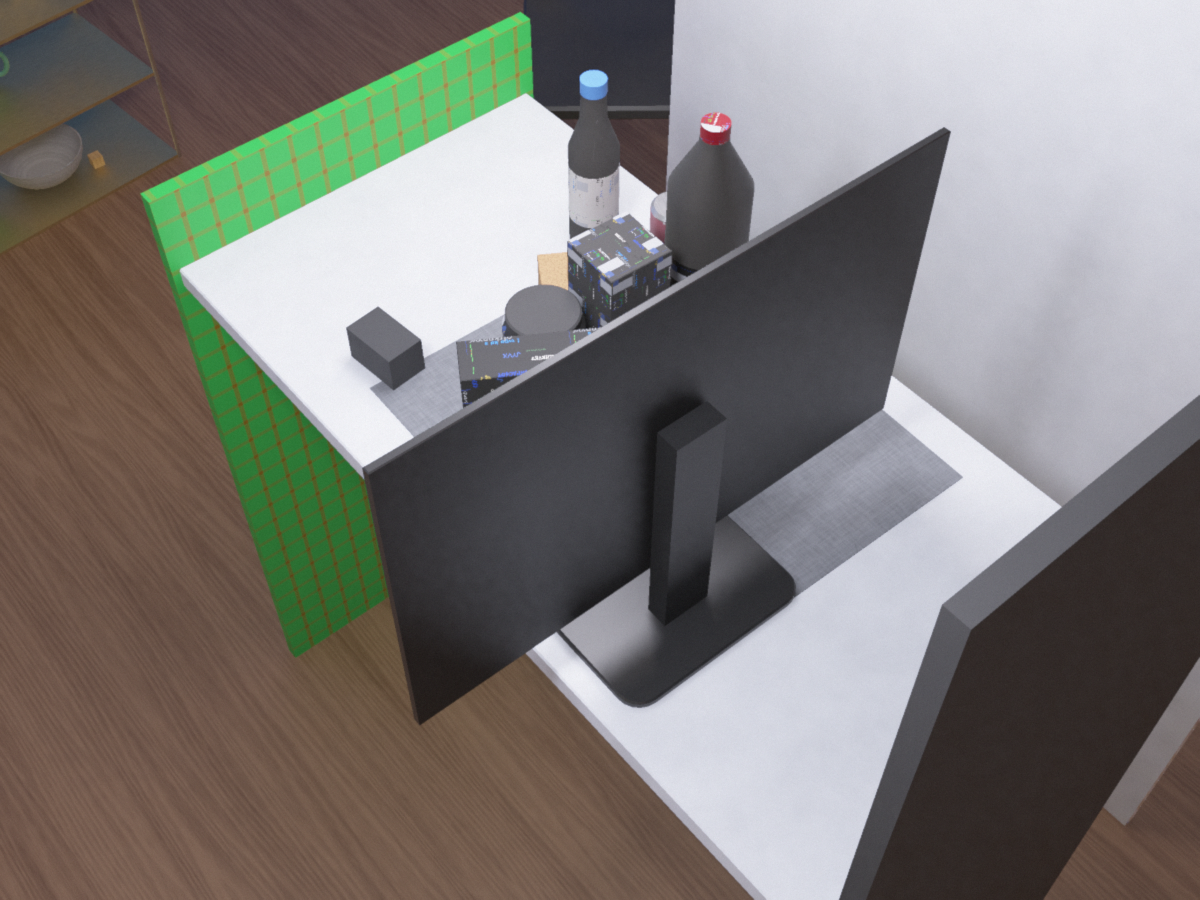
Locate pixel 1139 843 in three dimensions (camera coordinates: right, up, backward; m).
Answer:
(0.828, -0.604, -2.183)

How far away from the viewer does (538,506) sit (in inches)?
44.30

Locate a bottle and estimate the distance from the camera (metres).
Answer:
[593, 159], 1.602 metres

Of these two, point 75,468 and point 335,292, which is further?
point 75,468

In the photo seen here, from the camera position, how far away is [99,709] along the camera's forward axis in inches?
91.48

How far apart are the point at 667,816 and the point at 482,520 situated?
4.112 ft

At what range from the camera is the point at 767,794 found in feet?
4.182

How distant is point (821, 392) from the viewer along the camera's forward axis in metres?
1.334

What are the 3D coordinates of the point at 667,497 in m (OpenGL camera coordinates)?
(0.058, -0.041, -1.220)

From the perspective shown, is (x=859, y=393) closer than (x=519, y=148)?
Yes

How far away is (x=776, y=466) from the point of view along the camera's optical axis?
4.503 ft

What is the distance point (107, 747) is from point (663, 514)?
4.602 feet

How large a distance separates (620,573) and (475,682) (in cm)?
16.5

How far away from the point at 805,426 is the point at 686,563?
17.8cm

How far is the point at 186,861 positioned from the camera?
85.13 inches

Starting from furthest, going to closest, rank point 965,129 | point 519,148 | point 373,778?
point 373,778 > point 519,148 > point 965,129

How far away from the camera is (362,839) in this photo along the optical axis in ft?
7.168

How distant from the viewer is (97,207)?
3.086 meters
